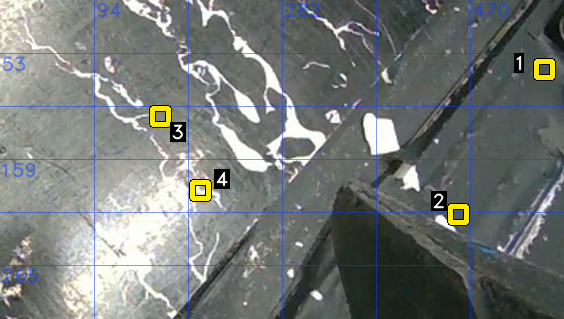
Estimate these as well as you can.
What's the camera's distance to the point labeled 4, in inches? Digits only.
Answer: 10.7
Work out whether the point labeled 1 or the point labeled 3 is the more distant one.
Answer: point labeled 1
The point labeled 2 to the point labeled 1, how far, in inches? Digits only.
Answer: 4.1
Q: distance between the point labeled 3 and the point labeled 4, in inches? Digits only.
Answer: 1.3
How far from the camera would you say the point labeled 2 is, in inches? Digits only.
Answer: 13.5
